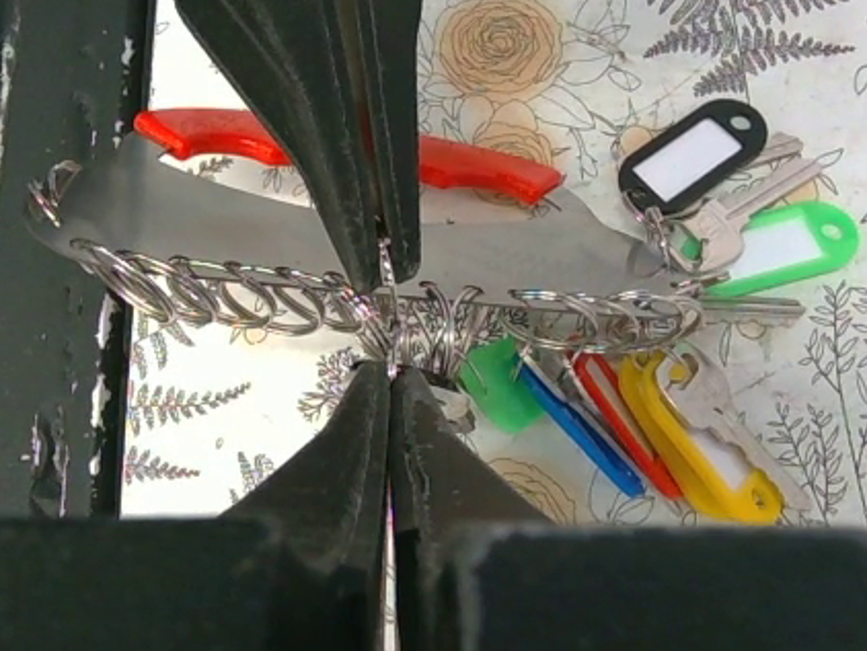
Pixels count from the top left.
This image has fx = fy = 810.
> After spinning the image a half circle, would the red plastic grip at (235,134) lie left or right of centre? Answer in JSON.
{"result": "right"}
> In which direction, leftward or rightward from the camera, would a sideways sweep of the red plastic grip bring it into contact with the green oblong plastic tag at (806,239)? Answer in JSON.
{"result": "rightward"}
> Compared with panning left, does panning the camera right carry more or less chance of the black tag at (720,136) blocking the middle of the view? Answer in JSON.
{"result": "more"}
> Moving the green oblong plastic tag at (806,239) away from the photo's centre by pulling: which side is the puller on, left or right? Answer in JSON.
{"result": "right"}
> Of the right or left border of the picture, which does the black tag at (720,136) sit away from? Answer in JSON.
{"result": "left"}
